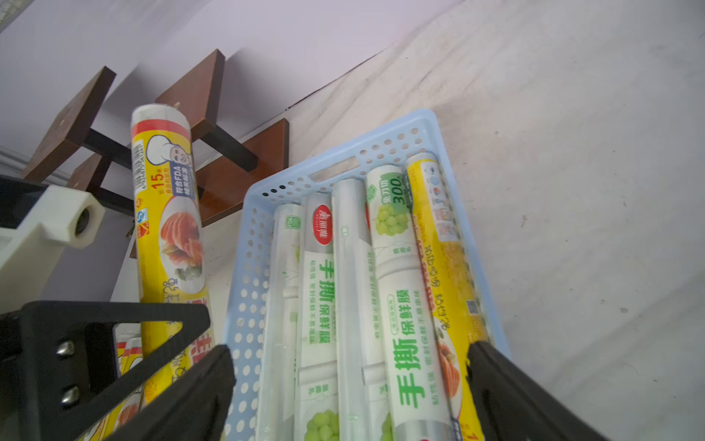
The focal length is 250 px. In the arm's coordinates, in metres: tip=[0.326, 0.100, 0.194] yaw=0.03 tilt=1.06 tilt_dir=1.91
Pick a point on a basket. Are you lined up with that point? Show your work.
Basket: at (409, 135)
Going straight down, the gripper lands at: (430, 363)
Offset right in the image ≈ 0.017 m, after correcting for the viewing angle (in raw pixels, the point is left of the landing spot)
Offset up in the image ≈ 0.200 m
Image right, in the arm's axes = (cos(yaw), sin(yaw)) = (cos(0.03), sin(0.03)) = (1.000, 0.030)
Image up, in the arm's axes = (-sin(yaw), cos(yaw)) = (-0.030, 1.000)
Move = offset right · image right + offset up · image up = 0.017 · (1.000, 0.030) + 0.200 · (-0.030, 1.000) = (0.011, 0.201) m
Target = tip + move = (0.326, 0.100) + (0.011, 0.201) = (0.337, 0.301) m
Length of the move = √(0.011² + 0.201²) = 0.201 m
Lined up (within 0.02 m)? 0.201 ≥ 0.02, so no
